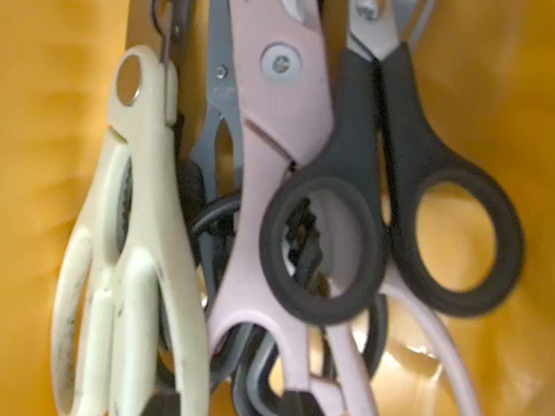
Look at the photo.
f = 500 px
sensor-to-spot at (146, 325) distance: 14.8 cm.
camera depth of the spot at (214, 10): 14.6 cm.
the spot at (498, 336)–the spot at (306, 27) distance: 9.4 cm.
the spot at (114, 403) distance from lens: 15.2 cm.
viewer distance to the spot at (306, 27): 13.0 cm.
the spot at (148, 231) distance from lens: 14.1 cm.
